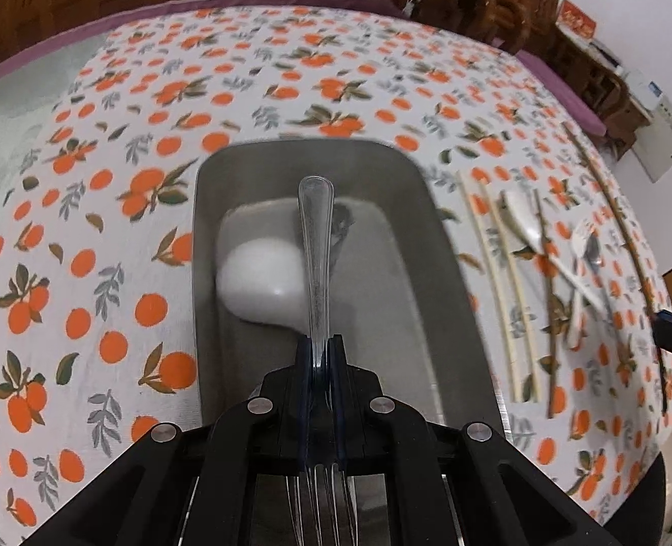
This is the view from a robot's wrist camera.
dist the metal tray seen at (448, 277) to the white spoon seen at (260, 277):
9.6 cm.
dist the spot at pixel (119, 241) to the spot at pixel (454, 133):
31.5 cm.
dist the spot at pixel (432, 446) to the spot at pixel (530, 380):
16.8 cm.
dist the spot at pixel (408, 268) to the spot at pixel (116, 322):
18.3 cm.
the white spoon seen at (260, 277) depth:
15.4 cm.
